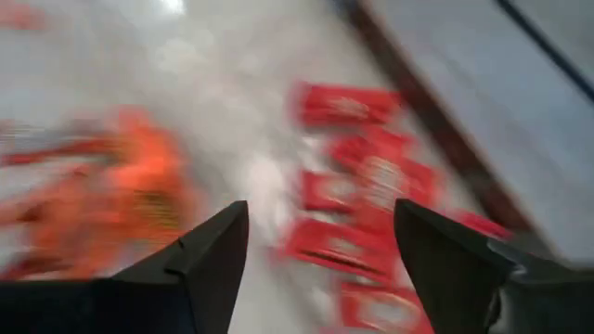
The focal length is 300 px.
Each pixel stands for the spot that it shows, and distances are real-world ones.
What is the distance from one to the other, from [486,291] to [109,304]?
0.069 m

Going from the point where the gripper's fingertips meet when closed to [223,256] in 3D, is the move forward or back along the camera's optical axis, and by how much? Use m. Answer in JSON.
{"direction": "back", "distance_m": 0.032}

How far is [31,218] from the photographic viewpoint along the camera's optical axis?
0.672 feet

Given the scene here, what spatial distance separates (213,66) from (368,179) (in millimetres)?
179

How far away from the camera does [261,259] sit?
0.237m

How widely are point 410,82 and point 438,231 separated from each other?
0.729 feet

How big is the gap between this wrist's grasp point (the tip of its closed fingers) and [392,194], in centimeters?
13.0

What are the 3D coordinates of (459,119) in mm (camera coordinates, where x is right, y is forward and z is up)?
(142, 260, 41)

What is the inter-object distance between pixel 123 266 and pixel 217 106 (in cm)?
14.9

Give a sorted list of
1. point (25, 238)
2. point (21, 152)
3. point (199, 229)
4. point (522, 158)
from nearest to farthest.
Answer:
point (199, 229) → point (25, 238) → point (21, 152) → point (522, 158)

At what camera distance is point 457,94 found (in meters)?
0.272

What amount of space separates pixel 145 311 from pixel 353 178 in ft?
0.680

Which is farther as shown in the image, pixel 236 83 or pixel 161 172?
pixel 236 83

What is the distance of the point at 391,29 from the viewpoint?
28.4 centimetres

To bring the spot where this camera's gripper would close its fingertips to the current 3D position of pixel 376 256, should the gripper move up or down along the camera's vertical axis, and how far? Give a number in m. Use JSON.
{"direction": "down", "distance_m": 0.047}

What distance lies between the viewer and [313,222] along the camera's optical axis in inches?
9.11

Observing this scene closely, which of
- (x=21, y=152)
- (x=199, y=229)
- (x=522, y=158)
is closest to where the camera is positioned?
(x=199, y=229)

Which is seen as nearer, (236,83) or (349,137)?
(349,137)

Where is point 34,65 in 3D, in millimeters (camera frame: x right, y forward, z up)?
(-246, 282, 96)

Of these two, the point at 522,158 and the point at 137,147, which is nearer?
the point at 137,147

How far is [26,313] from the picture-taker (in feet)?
0.114

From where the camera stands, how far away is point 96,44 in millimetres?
290

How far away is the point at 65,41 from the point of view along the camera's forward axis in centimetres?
29.0

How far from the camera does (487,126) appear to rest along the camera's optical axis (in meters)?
0.263

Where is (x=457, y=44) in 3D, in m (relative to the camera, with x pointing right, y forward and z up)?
(0.160, 0.297, 0.122)

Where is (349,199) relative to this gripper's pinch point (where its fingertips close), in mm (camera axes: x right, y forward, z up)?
(32, 128, -7)

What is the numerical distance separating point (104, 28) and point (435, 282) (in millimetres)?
355
